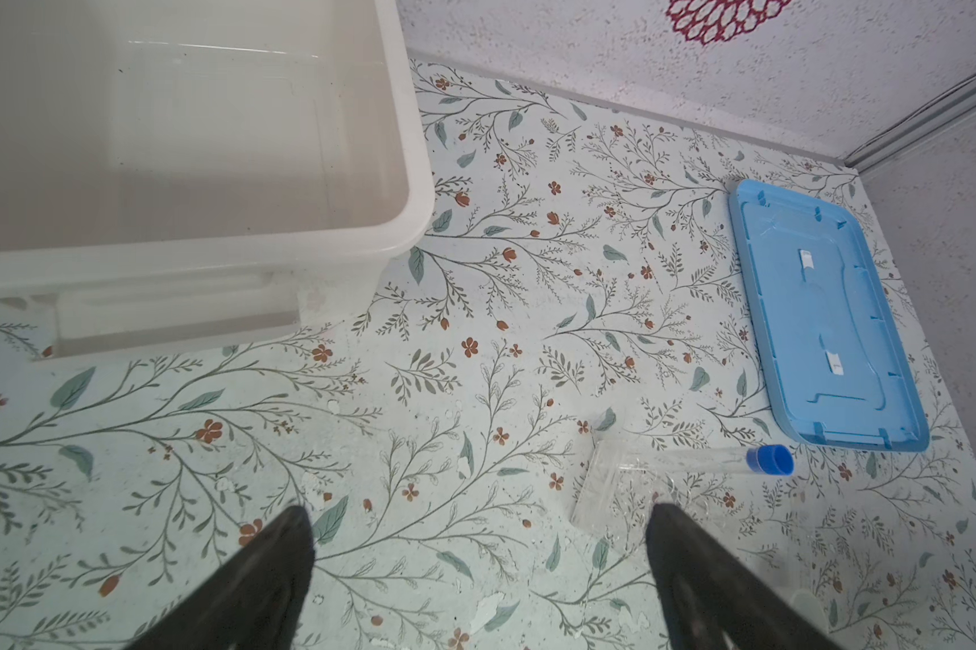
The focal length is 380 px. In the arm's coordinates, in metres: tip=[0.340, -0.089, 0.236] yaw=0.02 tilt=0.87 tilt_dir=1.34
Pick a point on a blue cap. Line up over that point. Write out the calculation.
Blue cap: at (770, 459)
Where the gripper would land: (401, 486)
Gap right in the image ≈ 0.191 m
Gap up in the image ≈ 0.014 m
Image right, in the arm's axes = (cos(yaw), sin(yaw)) = (cos(0.02), sin(0.02)) = (1.000, 0.020)
Image up, in the arm's axes = (-sin(yaw), cos(yaw)) = (-0.020, 1.000)
Move = gap right × image right + gap up × image up = 0.191 × (1.000, 0.020) + 0.014 × (-0.020, 1.000) = (0.191, 0.018) m
New position = tip + move = (0.340, -0.089) + (0.191, 0.018) = (0.531, -0.071) m
Length of the move = √(0.191² + 0.018²) = 0.192 m
Lined up to begin with (within 0.02 m)? 0.192 ≥ 0.02, so no
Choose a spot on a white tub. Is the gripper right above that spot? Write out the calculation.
White tub: at (201, 166)
Where the gripper would land: (401, 486)
Gap right in the image ≈ -0.188 m
Gap up in the image ≈ 0.248 m
Image right, in the arm's axes = (cos(yaw), sin(yaw)) = (cos(0.02), sin(0.02)) = (1.000, 0.020)
Image up, in the arm's axes = (-sin(yaw), cos(yaw)) = (-0.020, 1.000)
Move = gap right × image right + gap up × image up = -0.188 × (1.000, 0.020) + 0.248 × (-0.020, 1.000) = (-0.193, 0.244) m
New position = tip + move = (0.340, -0.089) + (-0.193, 0.244) = (0.147, 0.155) m
Length of the move = √((-0.193)² + 0.244²) = 0.311 m
Lined up (within 0.02 m)? 0.311 ≥ 0.02, so no
